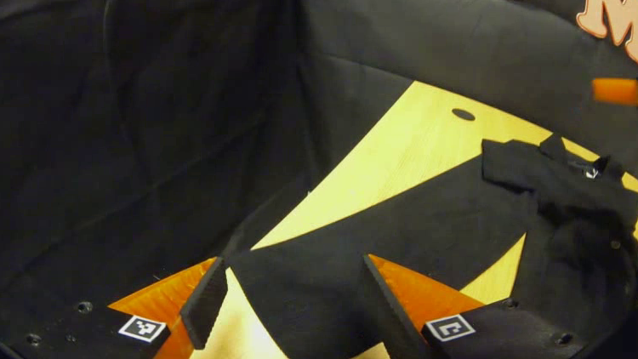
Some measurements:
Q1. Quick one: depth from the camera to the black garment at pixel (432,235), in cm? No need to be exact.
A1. 23 centimeters

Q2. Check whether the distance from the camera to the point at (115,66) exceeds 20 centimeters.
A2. Yes

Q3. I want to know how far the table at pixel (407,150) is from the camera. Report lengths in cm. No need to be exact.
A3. 35 centimeters

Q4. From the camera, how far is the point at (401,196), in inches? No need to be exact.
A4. 11 inches

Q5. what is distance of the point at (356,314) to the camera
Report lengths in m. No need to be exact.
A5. 0.17 meters

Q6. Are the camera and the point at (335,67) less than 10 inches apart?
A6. No

